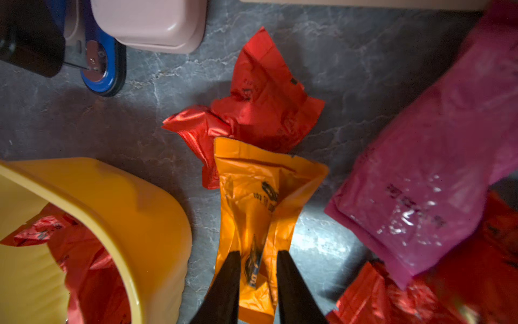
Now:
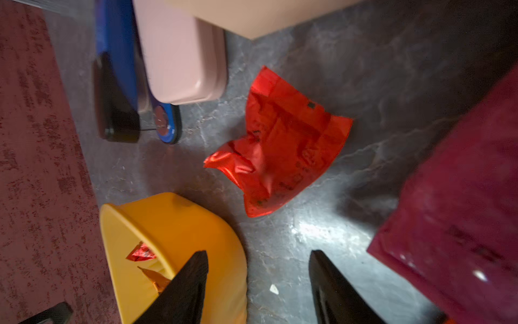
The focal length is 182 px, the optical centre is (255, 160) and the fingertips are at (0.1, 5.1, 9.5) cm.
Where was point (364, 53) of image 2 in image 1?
[339, 51]
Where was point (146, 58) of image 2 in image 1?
out of view
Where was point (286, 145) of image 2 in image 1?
[271, 111]
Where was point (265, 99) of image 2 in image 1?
[256, 62]
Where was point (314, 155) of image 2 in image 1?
[293, 126]
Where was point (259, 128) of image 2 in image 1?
[251, 87]
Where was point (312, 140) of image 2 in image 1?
[292, 112]
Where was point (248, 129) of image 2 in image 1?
[236, 87]
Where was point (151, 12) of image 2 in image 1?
out of view
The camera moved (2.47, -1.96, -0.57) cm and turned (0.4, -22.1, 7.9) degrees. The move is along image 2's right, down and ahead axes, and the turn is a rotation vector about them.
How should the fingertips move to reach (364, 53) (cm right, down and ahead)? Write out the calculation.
In image 1: (339, 51)
Lens distortion: small
With the camera's turn undone = (339, 51) rotated by (-0.4, 22.1, -7.9) degrees = (424, 1)
Shift in x = 424 - 364 = 60 px
Pixels from centre = 424 - 255 = 169 px
Depth = (focal length * move right - pixels from centre * move ahead) / shift = (182 * 2.47 - 169 * (-0.57)) / 60 = (449.54 - (-96.33)) / 60 = 545.87 / 60 = 9.1 cm
Right of the camera ~ 5.4 cm
Down from the camera ~ -5.0 cm
From the fingertips = (right, down, depth) - fingertips = (5.4, -5.0, 9.1) - (0.1, 5.1, 9.5) = (5.3, -10.1, -0.4) cm
Is that point where the fingertips would close? no
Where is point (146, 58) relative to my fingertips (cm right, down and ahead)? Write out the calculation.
In image 1: out of view, so can't triangulate
Depth ~ 14.4 cm
Right of the camera ~ -8.7 cm
Down from the camera ~ -7.5 cm
From the fingertips = (right, down, depth) - fingertips = (-8.7, -7.5, 14.4) - (0.1, 5.1, 9.5) = (-8.8, -12.6, 4.9) cm
Is that point where the fingertips would close? no
